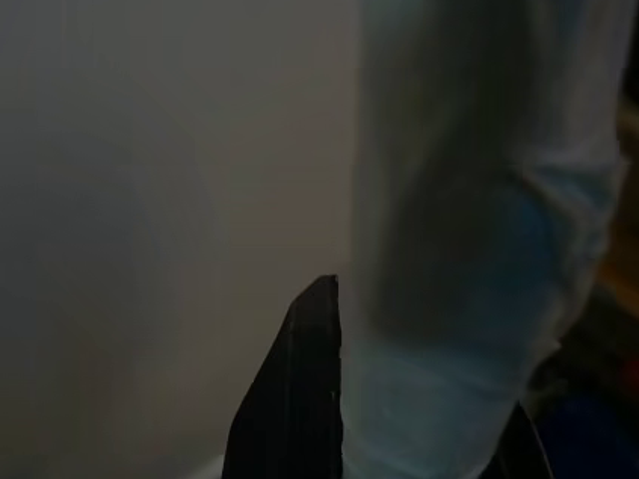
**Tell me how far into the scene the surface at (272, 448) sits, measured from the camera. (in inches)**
2.7 inches

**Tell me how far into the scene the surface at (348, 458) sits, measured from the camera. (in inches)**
2.6 inches

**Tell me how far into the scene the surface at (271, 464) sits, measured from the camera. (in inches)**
2.6 inches

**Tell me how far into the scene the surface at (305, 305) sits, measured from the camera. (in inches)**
3.4 inches

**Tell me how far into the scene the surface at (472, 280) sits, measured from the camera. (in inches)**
2.2 inches

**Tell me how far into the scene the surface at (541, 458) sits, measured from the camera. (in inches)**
2.7 inches

